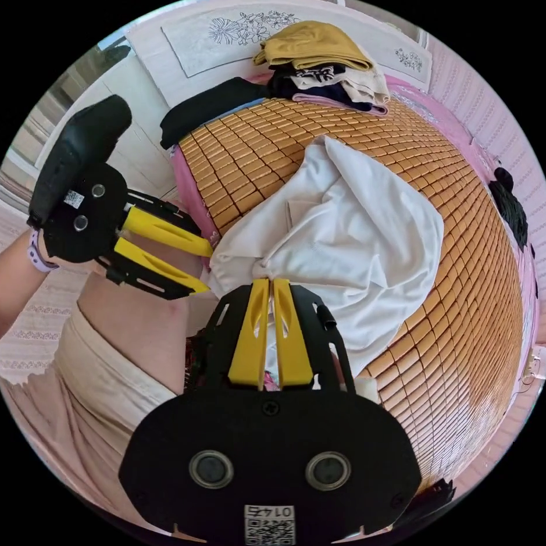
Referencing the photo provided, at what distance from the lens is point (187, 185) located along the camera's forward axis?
254mm

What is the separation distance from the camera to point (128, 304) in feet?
0.538

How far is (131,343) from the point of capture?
0.500 ft

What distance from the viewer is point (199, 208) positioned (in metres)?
0.238

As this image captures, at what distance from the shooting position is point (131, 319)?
161 millimetres
